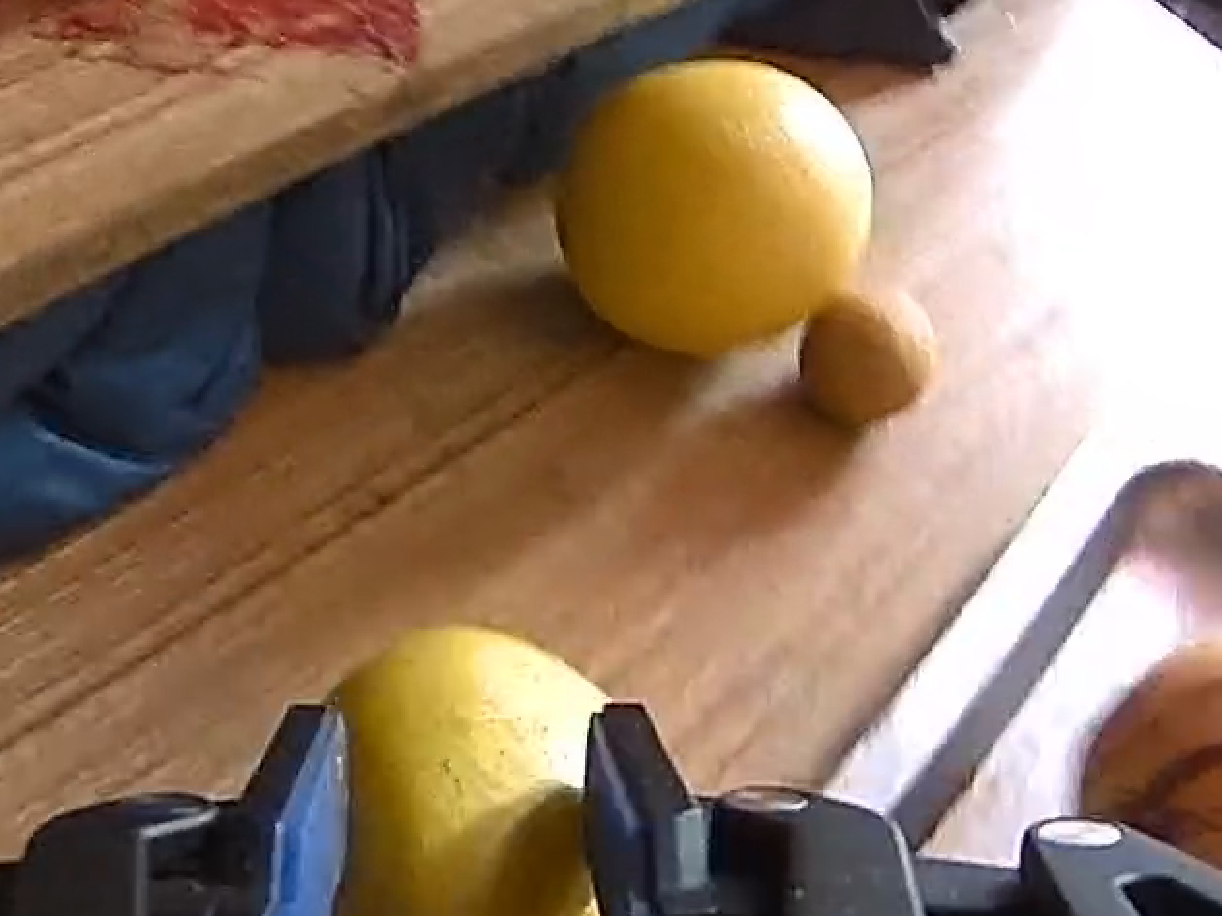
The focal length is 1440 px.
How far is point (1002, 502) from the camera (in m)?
0.270
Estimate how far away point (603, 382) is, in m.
0.273
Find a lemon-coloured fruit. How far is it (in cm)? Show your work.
Position in the image: (715, 196)
Endpoints: (668, 68), (758, 340)
Span in the image = √((758 − 668)² + (340 − 68)²) = 287 px
True span ≈ 5.3 cm
Depth = focal length × true span ÷ span in the image = 1440 × 5.3 ÷ 287 = 26.6 cm
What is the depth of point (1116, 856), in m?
0.091
